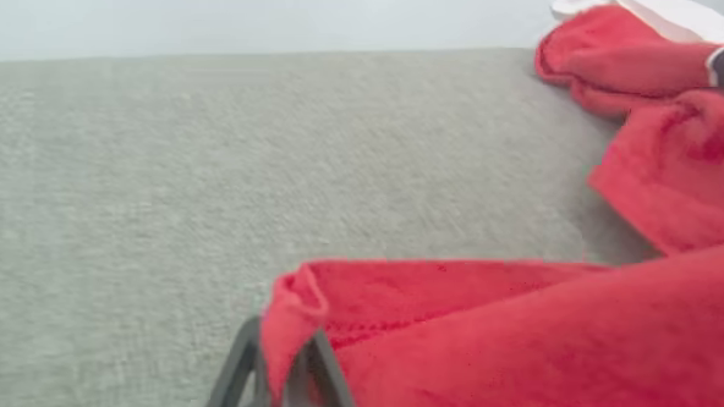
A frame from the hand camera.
Where along the depth axis is point [590, 179], counting from the camera?
Answer: 21.9 centimetres.
Say the depth of point [181, 335].
Answer: 13.4 centimetres.
Depth of point [115, 163] from the viewer?
Answer: 19.1 centimetres.
What's the distance to point [377, 67] from the camera position?
Answer: 31.5 centimetres.
